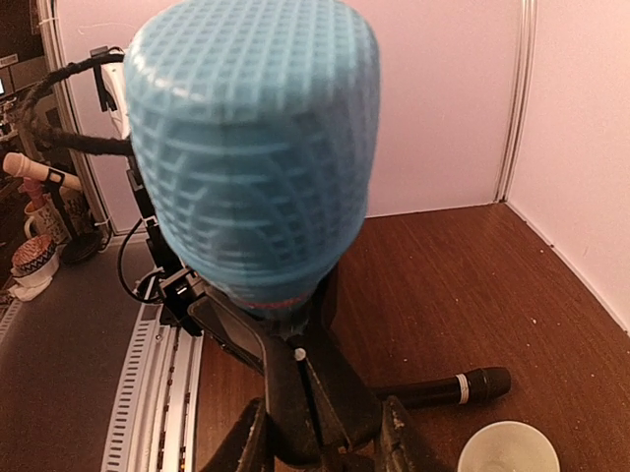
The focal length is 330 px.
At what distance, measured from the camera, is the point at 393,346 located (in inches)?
17.89

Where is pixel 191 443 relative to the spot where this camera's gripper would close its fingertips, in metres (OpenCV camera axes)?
(-0.160, 0.204, 0.242)

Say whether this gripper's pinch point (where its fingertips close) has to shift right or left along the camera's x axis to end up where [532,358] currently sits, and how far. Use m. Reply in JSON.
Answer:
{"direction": "right", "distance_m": 0.314}

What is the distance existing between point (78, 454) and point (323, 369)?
0.456m

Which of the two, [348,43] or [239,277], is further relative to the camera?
[239,277]

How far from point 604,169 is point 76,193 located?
1125mm

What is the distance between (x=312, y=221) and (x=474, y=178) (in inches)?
32.67

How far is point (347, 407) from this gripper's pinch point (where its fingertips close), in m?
0.015

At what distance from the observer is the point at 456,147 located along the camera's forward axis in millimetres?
733

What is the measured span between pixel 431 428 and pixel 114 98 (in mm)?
583

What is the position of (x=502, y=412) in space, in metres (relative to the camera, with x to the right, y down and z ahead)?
(0.237, 0.232, 0.345)

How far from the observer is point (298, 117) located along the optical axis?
0.054 metres

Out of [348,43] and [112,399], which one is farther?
[112,399]

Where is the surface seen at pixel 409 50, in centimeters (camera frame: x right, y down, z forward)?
(18.5, -37.6, 59.8)

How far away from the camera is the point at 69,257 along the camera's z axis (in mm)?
623

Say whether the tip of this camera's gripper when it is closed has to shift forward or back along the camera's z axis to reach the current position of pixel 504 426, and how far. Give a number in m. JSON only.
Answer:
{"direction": "forward", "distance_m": 0.186}

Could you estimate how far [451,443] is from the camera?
1.059 feet

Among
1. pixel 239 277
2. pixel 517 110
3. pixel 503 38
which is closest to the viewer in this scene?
pixel 239 277

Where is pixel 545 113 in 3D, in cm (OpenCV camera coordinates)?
(50.9, -27.1, 60.0)

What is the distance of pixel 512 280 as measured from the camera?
54.4 centimetres

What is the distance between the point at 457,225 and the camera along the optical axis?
0.695 metres

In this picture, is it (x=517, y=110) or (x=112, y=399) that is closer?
(x=112, y=399)

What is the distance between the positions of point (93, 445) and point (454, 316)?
0.566 metres

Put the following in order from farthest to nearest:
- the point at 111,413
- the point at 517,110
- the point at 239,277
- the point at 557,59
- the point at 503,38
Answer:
1. the point at 517,110
2. the point at 503,38
3. the point at 557,59
4. the point at 111,413
5. the point at 239,277

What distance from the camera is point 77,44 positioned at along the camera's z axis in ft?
1.544

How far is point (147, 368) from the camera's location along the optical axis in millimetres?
421

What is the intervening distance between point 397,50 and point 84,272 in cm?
81.2
